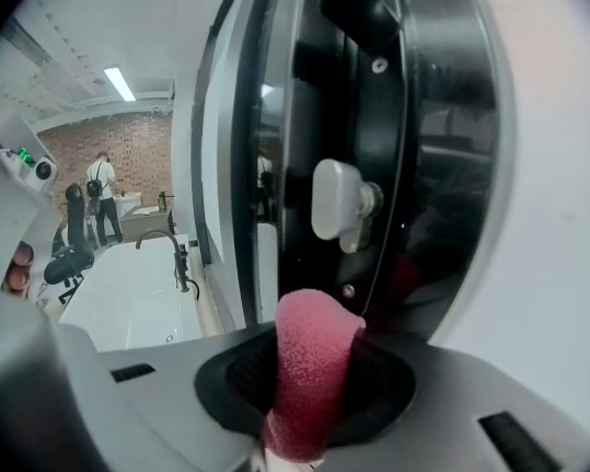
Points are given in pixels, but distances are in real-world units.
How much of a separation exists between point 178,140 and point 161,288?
186.3 cm

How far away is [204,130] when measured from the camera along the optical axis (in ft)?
3.60

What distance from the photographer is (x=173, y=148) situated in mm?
1789

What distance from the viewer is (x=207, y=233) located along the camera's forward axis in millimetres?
1534

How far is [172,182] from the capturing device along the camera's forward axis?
1932mm

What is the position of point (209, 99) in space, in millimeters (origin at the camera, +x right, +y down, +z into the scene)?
(-599, -927, 882)

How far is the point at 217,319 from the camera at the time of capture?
112.3cm

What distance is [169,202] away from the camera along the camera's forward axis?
157.2cm

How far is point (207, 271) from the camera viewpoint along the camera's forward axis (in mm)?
1546

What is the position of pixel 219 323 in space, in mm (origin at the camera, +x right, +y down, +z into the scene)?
(-554, 631, 1077)

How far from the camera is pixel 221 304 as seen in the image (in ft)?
3.73

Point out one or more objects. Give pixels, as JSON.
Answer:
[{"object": "white latch knob", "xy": [340, 204]}, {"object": "pink cloth", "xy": [310, 363]}]
